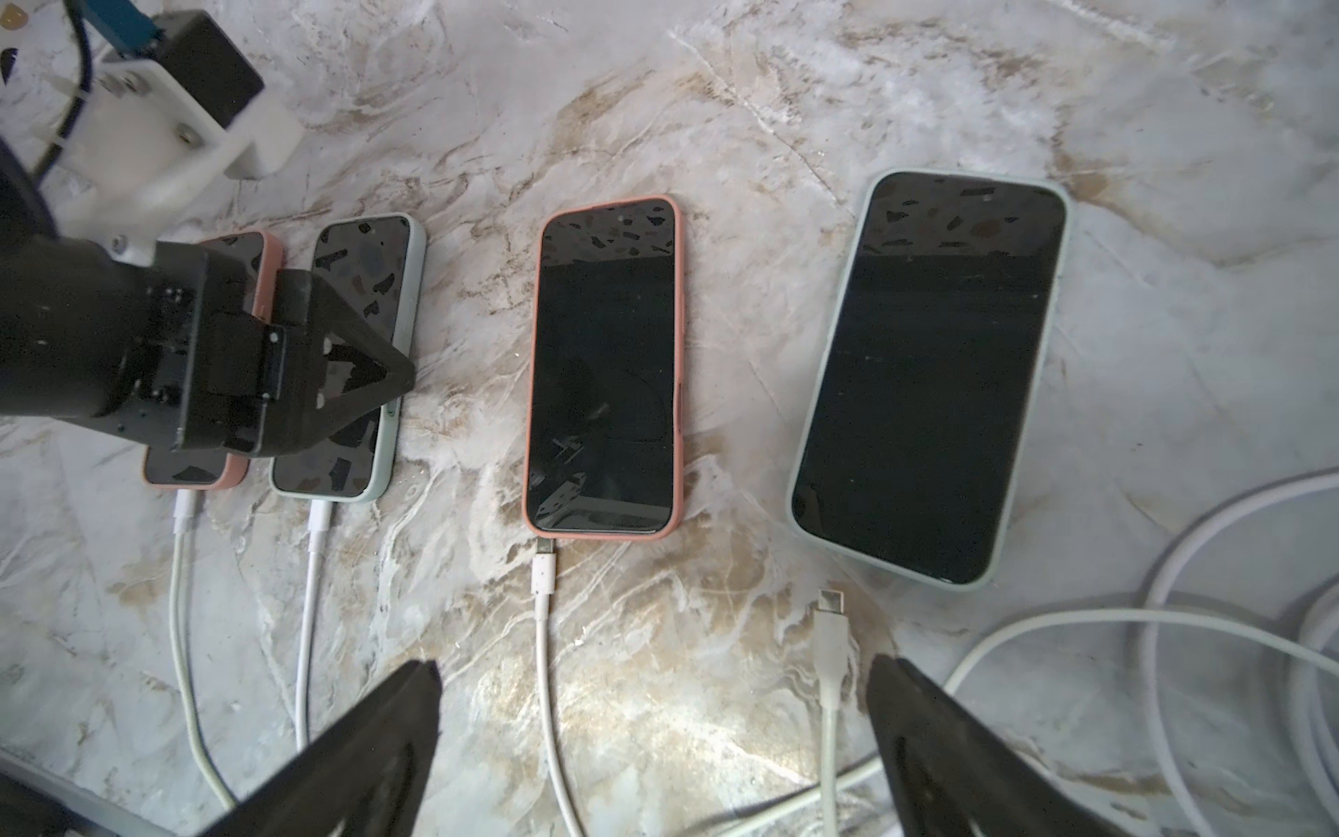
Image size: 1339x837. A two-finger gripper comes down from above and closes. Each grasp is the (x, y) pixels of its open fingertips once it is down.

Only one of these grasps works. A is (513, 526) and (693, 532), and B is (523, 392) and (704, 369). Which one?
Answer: B

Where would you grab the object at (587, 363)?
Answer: [[524, 372], [704, 357]]

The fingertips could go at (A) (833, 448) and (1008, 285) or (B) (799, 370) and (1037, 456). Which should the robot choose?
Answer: B

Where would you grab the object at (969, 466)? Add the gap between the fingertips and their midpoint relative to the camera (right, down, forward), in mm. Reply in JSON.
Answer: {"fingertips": [[805, 341], [1051, 398]], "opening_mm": 90, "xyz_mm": [103, -18, 186]}

